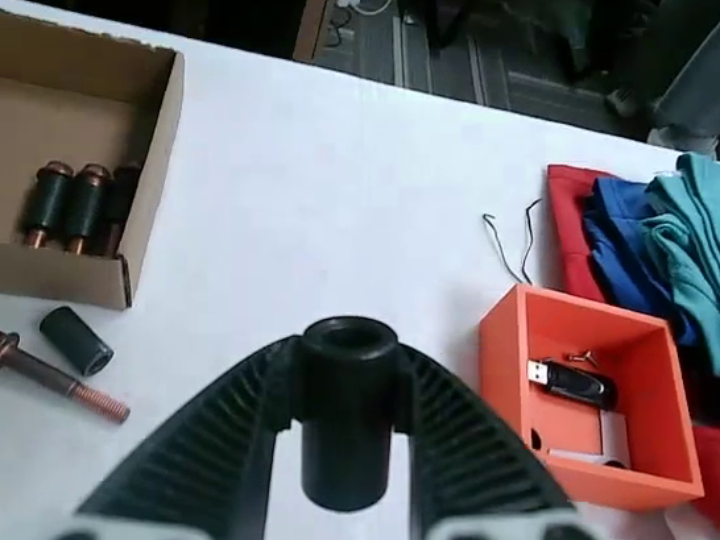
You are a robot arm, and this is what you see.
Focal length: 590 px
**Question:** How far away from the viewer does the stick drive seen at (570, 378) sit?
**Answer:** 35.5 centimetres

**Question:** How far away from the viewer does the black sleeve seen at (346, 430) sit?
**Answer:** 13.0 centimetres

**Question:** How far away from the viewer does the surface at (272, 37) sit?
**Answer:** 96.0 centimetres

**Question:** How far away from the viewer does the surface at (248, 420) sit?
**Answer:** 10.6 centimetres

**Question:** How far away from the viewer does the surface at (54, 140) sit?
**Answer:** 36.7 centimetres

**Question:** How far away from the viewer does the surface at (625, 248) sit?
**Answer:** 39.4 centimetres

